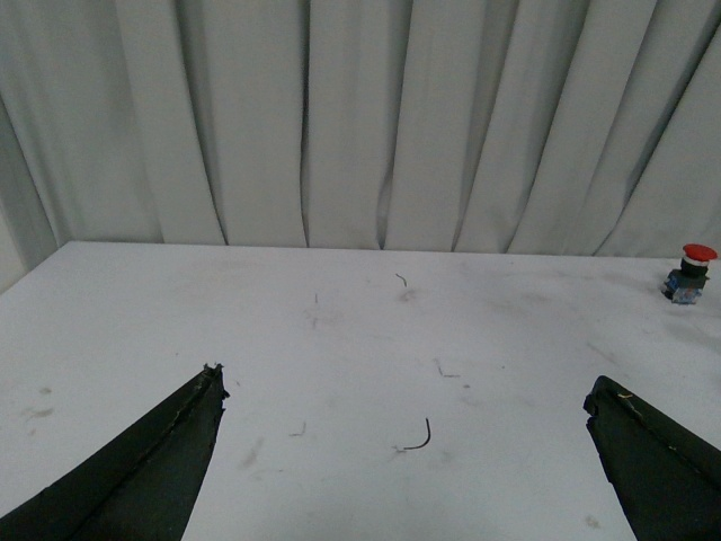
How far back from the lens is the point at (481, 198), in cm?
about 63.6 centimeters
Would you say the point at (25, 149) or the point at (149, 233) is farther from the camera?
the point at (149, 233)
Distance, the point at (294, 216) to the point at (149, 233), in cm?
about 22.7 centimeters
